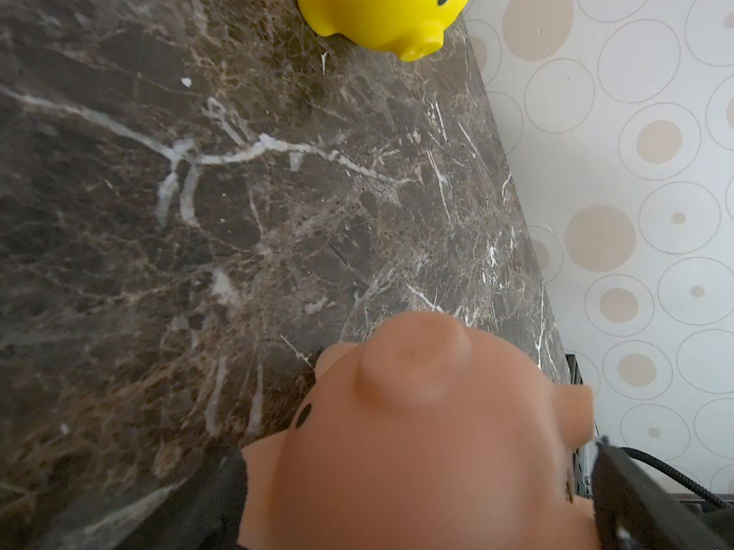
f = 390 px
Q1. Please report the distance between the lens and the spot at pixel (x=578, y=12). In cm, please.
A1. 51.6 cm

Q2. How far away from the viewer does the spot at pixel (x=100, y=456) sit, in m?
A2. 0.116 m

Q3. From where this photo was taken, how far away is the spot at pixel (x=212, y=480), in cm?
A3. 8.9 cm

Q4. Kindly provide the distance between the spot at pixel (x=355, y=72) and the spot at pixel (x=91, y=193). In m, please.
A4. 0.187 m

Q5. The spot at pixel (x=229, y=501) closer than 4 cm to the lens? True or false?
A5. False

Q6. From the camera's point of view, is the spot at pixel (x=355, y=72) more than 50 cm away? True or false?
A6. False

